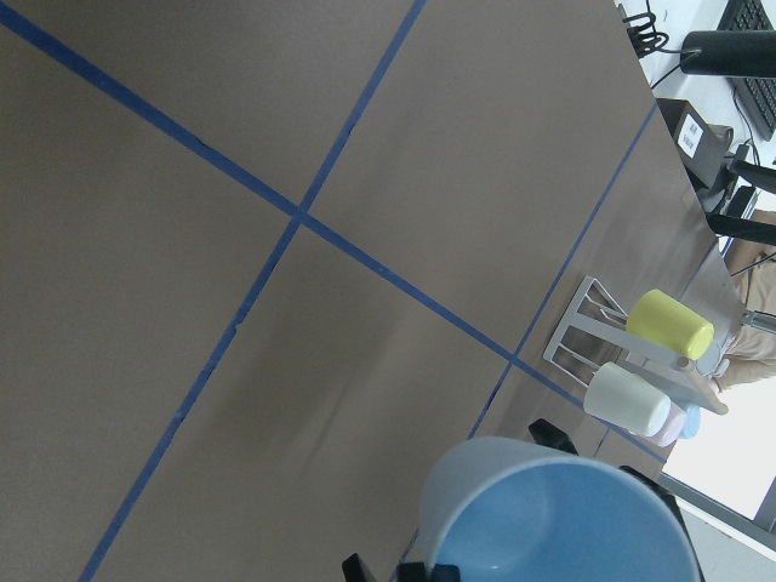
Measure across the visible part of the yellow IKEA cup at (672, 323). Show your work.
Physical size ≈ 6.0 cm
Edge pixels: (662, 345), (682, 304)
Size in the image = √((682 − 662)² + (345 − 304)²) = 46 px
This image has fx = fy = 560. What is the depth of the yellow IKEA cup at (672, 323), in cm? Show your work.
Distance from the camera = focal length × physical size ÷ size in the image = 560 × 6.0 ÷ 46 = 73.0 cm
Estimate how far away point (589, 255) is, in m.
0.773
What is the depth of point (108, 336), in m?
0.388
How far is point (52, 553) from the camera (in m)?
0.412
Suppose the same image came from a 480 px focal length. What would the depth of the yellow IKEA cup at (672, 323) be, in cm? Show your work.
Distance from the camera = focal length × physical size ÷ size in the image = 480 × 6.0 ÷ 46 = 62.6 cm
